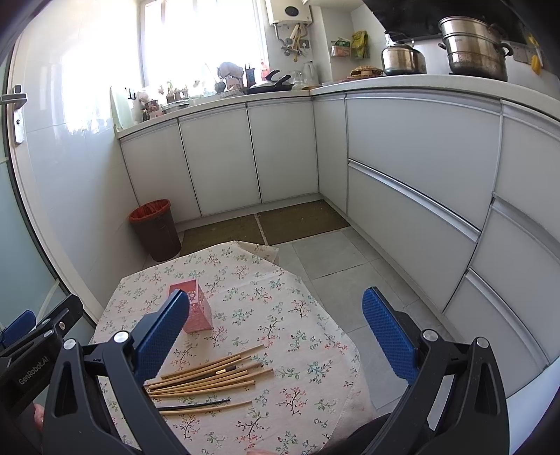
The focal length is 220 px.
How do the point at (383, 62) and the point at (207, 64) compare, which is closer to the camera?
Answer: point at (383, 62)
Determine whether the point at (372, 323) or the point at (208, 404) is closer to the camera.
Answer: point at (372, 323)
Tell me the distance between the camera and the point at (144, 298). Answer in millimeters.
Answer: 543
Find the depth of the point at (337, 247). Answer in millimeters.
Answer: 1078
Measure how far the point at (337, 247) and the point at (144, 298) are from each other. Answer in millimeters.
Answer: 899
